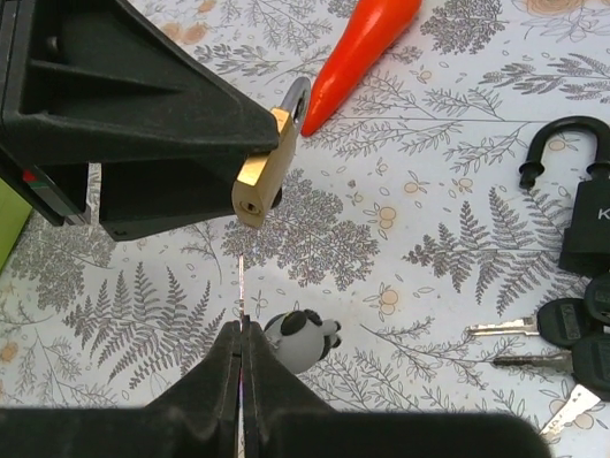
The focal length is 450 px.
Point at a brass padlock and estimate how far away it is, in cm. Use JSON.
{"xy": [258, 184], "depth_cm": 14.9}
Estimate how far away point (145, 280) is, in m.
0.372
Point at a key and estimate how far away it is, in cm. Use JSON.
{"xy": [562, 321], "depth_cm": 23.7}
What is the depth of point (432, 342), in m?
0.265
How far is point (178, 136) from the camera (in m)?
0.144
